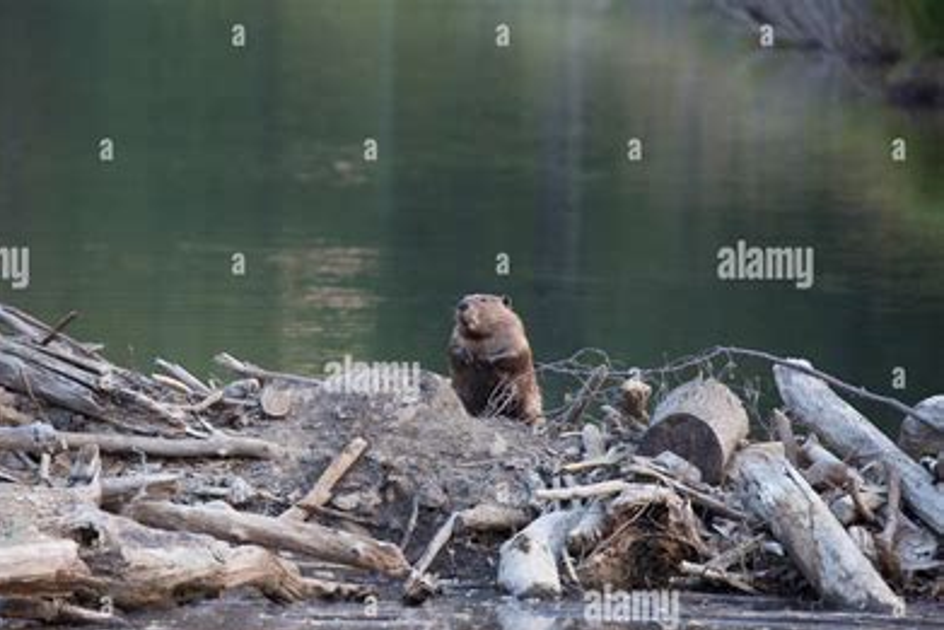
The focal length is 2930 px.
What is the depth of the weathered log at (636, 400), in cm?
1801.6
